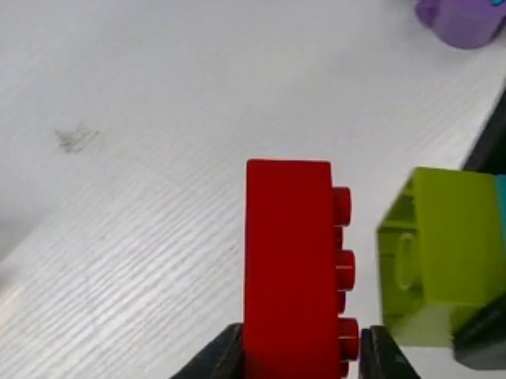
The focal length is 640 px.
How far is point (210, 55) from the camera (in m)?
0.29
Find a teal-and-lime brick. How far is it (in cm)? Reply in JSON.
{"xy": [440, 238], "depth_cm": 13.2}
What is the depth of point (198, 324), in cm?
28.4
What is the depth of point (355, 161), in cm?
28.7
